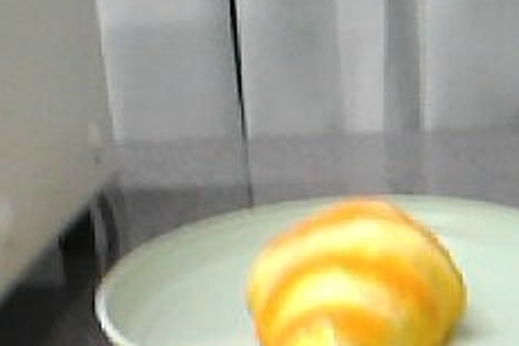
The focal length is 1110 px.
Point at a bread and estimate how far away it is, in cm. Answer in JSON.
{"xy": [357, 290], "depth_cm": 38.5}
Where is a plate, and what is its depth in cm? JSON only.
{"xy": [172, 313], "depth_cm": 45.5}
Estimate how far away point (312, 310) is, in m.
0.380
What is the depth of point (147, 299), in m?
0.452
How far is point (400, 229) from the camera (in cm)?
40.7
